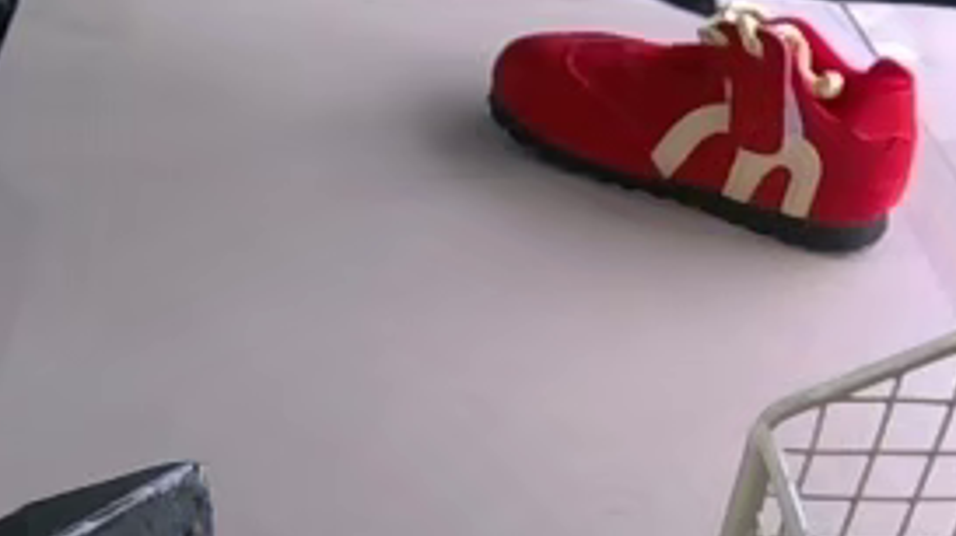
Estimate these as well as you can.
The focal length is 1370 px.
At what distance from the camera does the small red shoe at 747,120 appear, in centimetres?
I'd estimate 48.8 cm.
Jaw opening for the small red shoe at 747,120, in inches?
About 2.8 in across.
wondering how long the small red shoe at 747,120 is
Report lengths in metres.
I make the small red shoe at 747,120 about 0.150 m.
